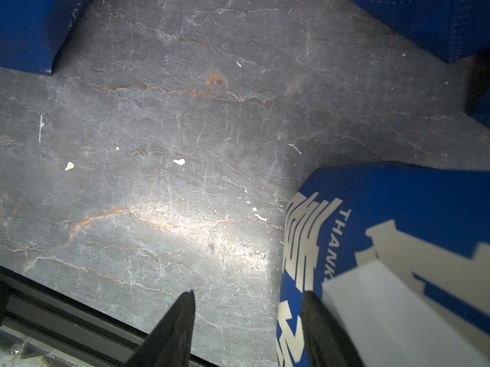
I'm trying to aim at the blue bag at 12,35 — tell me the sideways and up/down shift.
6.7 inches left, 4.4 inches up
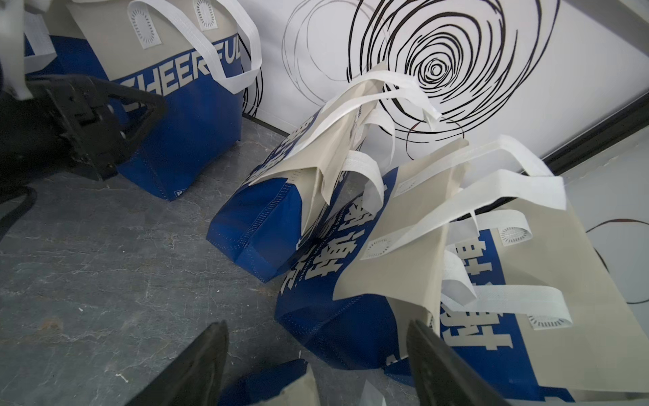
I'm trying to aim at the white handle strap at 539,189 — tell me the sideways and up/down shift.
6.3 inches right, 0.9 inches up
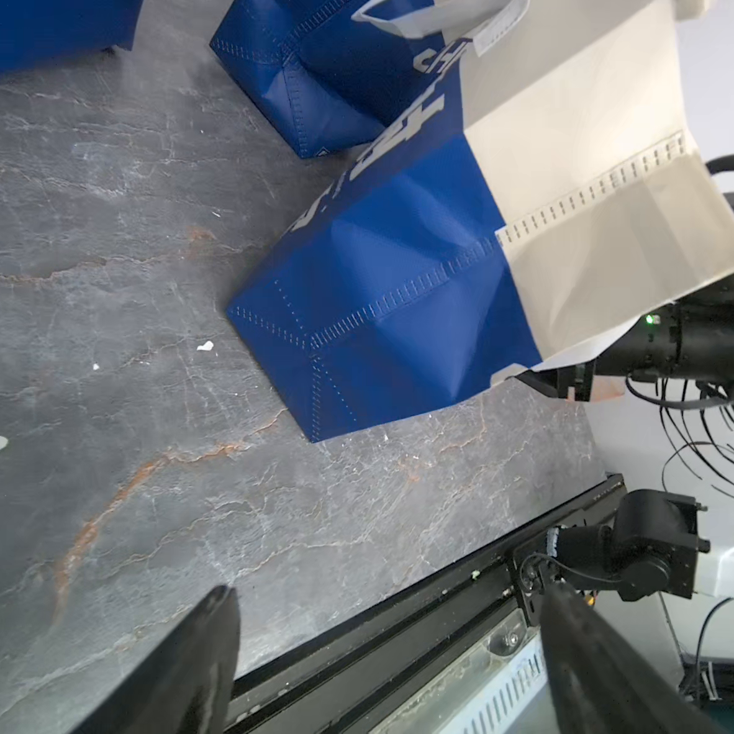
I'm trying to aim at the bag at 530,212 — tell me the sideways and up/down shift.
2.5 inches right, 2.4 inches up
